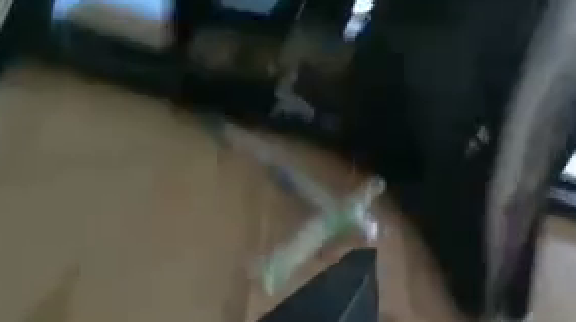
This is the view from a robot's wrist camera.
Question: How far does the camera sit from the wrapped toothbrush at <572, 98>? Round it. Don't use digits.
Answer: seven inches

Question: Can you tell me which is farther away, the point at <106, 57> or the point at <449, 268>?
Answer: the point at <106, 57>

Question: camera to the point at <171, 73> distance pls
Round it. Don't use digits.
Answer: twenty-five inches

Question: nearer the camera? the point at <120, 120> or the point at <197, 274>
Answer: the point at <197, 274>

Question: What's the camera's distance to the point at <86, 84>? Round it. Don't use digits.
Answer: twenty-four inches

